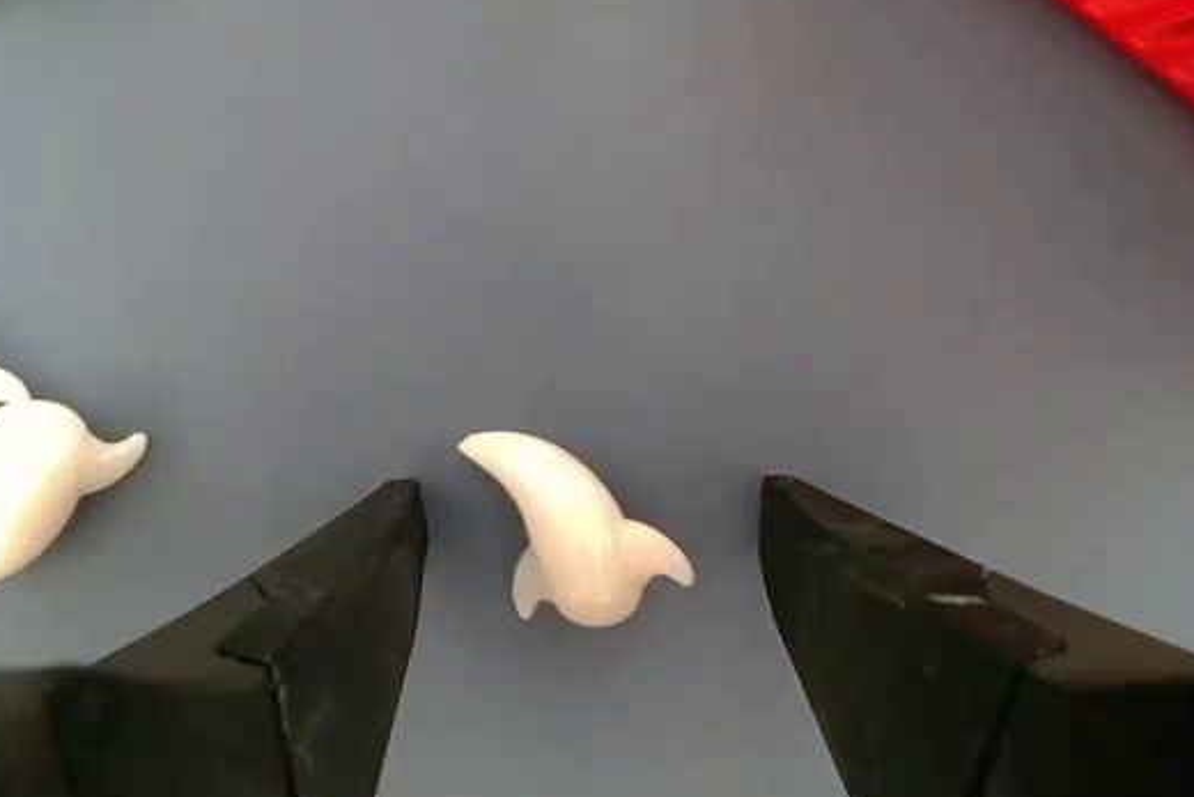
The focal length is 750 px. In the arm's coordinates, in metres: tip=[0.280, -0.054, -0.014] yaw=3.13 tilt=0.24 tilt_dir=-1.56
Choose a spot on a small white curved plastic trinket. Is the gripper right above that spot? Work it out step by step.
Small white curved plastic trinket: at (593, 559)
Going straight down, the gripper lands at: (588, 528)
Error right in the picture ~ 0.000 m
Error up in the picture ~ -0.002 m
Picture right, in the arm's axes = (cos(yaw), sin(yaw)) = (cos(3.13), sin(3.13)) = (-1.000, 0.012)
Picture up, in the arm's axes = (-sin(yaw), cos(yaw)) = (-0.012, -1.000)
Move = error right * picture right + error up * picture up = 0.000 * (-1.000, 0.012) + (-0.002) * (-0.012, -1.000) = (0.000, 0.002) m
Goal = tip + move = (0.280, -0.054) + (0.000, 0.002) = (0.280, -0.052) m
Distance to move = sqrt(0.000**2 + 0.002**2) = 0.002 m
Lined up (within 0.02 m)? 0.002 < 0.02, so yes
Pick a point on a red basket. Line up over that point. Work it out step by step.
Red basket: at (1179, 24)
Going straight down, the gripper lands at: (588, 528)
Error right in the picture ~ 0.074 m
Error up in the picture ~ 0.068 m
Picture right, in the arm's axes = (cos(yaw), sin(yaw)) = (cos(3.13), sin(3.13)) = (-1.000, 0.012)
Picture up, in the arm's axes = (-sin(yaw), cos(yaw)) = (-0.012, -1.000)
Move = error right * picture right + error up * picture up = 0.074 * (-1.000, 0.012) + 0.068 * (-0.012, -1.000) = (-0.075, -0.067) m
Goal = tip + move = (0.280, -0.054) + (-0.075, -0.067) = (0.205, -0.121) m
Distance to move = sqrt((-0.075)**2 + (-0.067)**2) = 0.101 m
Lined up to begin with (within 0.02 m)? 0.101 >= 0.02, so no
